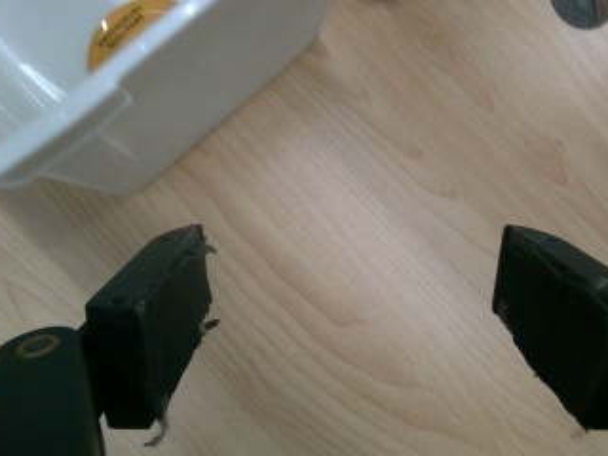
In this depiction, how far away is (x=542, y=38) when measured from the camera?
0.263 metres

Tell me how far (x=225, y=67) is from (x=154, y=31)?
0.216ft

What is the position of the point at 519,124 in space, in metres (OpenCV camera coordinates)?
(0.138, -0.066, 0.258)

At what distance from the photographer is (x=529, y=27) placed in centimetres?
26.3

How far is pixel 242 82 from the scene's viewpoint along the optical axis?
208 millimetres

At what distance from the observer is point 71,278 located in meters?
0.230

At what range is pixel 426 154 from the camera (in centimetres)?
25.1

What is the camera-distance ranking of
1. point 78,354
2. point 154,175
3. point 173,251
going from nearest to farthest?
point 78,354 → point 173,251 → point 154,175

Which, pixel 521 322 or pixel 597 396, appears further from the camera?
pixel 521 322

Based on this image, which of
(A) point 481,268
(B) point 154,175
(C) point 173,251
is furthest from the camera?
(A) point 481,268

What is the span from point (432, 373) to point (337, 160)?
14.0cm

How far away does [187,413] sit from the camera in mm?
231

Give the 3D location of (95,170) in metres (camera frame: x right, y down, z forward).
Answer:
(-0.084, -0.024, 0.170)

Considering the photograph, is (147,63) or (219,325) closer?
(147,63)

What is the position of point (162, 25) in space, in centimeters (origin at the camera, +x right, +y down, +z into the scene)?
(-3.8, -5.5, 11.3)

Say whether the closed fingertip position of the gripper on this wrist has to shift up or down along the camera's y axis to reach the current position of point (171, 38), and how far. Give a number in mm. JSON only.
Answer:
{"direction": "up", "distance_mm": 59}

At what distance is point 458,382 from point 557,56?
220mm

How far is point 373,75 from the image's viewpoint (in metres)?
0.251

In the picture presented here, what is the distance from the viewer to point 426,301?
0.809 ft

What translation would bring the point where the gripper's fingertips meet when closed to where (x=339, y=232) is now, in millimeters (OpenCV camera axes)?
(8, -4, 132)

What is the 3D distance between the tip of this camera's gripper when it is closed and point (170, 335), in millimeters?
53

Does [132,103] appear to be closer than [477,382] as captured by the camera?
Yes

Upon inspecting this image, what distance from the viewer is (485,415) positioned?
24.6 centimetres

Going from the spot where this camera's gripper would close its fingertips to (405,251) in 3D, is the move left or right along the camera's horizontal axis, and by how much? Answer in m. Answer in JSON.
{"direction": "right", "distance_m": 0.049}

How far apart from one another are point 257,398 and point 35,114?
20.0cm

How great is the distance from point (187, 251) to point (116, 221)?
16.9 cm

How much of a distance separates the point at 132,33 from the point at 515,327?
0.705ft
